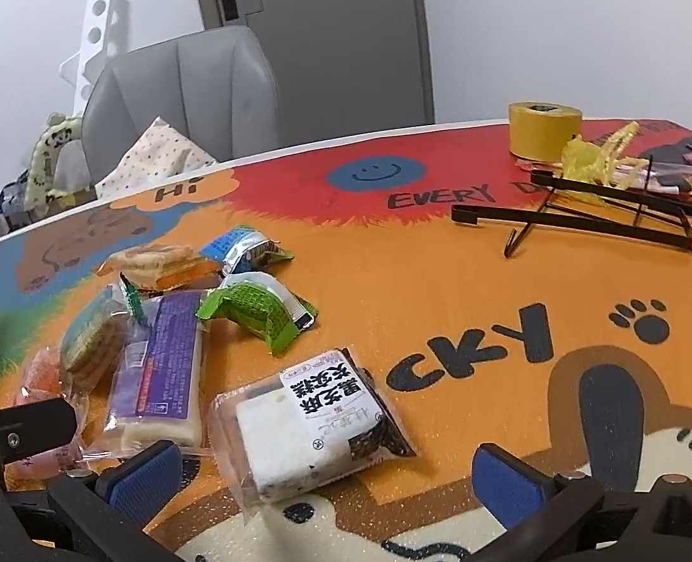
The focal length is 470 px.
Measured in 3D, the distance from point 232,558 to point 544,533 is 14.1 centimeters.
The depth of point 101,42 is 148.4 centimeters.
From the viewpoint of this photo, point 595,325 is 24.6 centimeters away.
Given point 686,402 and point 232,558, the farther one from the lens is point 686,402.
